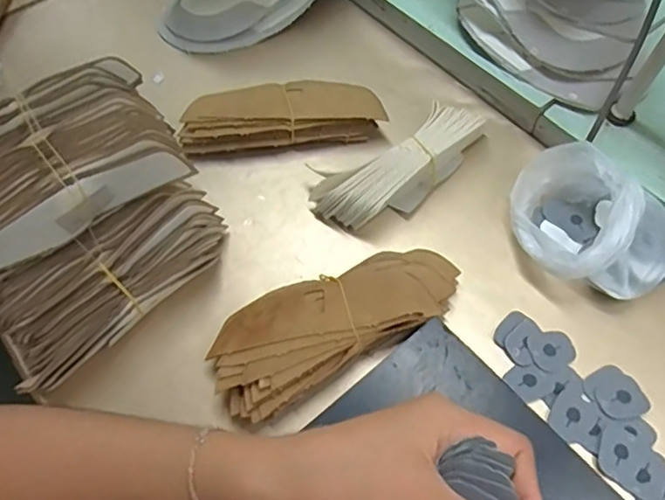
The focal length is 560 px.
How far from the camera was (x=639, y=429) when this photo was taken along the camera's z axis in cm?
44.4

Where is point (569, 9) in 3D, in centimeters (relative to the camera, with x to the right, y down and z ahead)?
(23.5, -23.9, 56.0)

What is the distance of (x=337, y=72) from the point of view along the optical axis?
65.2 cm

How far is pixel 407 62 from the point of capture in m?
0.651

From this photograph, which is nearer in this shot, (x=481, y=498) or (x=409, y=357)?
(x=481, y=498)

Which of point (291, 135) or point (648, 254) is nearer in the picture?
point (648, 254)

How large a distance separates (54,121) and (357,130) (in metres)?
0.284

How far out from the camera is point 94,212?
1.556ft

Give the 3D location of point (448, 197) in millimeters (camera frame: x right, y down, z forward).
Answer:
(115, -52, 559)

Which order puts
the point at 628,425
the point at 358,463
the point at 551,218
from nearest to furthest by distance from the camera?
the point at 358,463, the point at 628,425, the point at 551,218

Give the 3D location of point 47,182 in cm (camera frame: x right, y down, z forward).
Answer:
(-22.1, -5.2, 43.7)

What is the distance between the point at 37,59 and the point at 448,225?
0.526 m

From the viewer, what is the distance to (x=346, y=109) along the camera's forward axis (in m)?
0.575

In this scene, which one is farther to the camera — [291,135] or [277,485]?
[291,135]

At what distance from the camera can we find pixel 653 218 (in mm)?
495

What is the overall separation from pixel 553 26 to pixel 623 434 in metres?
0.392

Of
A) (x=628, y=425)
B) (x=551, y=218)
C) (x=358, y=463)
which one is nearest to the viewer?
(x=358, y=463)

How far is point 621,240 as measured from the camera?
463 mm

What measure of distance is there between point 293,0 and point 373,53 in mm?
112

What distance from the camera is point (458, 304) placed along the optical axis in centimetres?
50.2

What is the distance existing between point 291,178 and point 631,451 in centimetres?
38.2

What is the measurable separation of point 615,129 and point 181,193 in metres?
0.428

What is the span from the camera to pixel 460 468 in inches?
9.45
